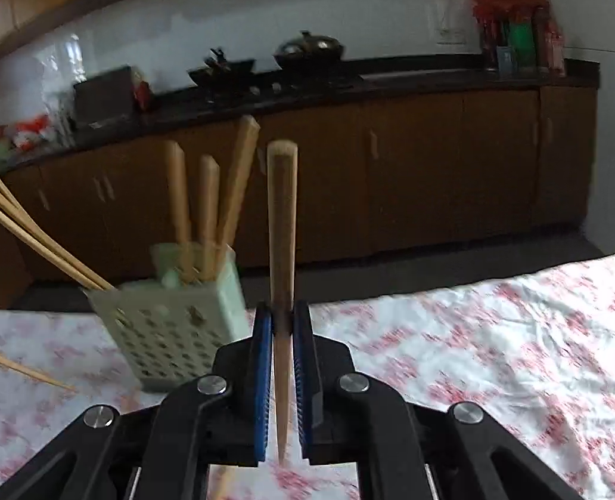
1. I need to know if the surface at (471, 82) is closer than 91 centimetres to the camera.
nope
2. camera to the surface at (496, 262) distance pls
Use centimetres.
149.1 centimetres
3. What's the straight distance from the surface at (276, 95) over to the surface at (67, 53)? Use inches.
57.5 inches
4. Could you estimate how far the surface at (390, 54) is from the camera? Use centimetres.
167.6 centimetres
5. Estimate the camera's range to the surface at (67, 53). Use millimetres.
1633 millimetres
